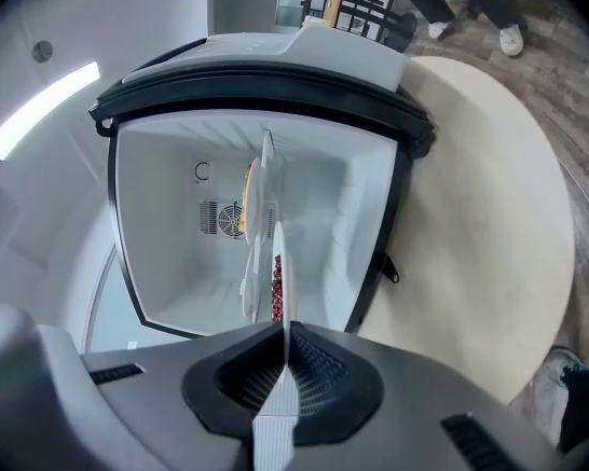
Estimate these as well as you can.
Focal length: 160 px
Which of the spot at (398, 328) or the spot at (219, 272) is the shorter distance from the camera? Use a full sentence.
Depth-wise, of the spot at (398, 328) and the spot at (219, 272), the nearer is the spot at (398, 328).

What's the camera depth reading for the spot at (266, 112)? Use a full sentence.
From where the picture was taken, the spot at (266, 112) is about 17.0 centimeters away.

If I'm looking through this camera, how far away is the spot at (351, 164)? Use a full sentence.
The spot at (351, 164) sits 30.4 centimeters from the camera.

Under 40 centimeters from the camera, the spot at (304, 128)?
yes

